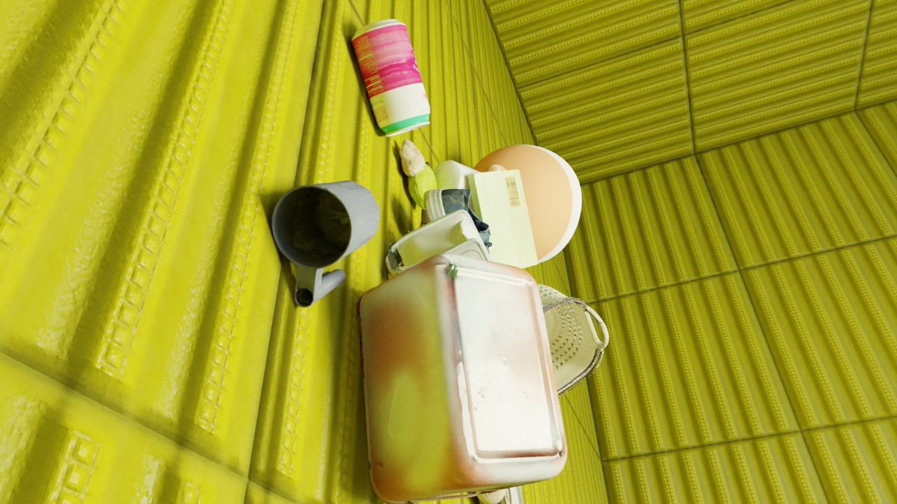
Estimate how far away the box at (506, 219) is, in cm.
116.9
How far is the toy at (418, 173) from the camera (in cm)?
110.0
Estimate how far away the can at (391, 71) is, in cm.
101.2
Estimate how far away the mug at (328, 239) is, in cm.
68.0
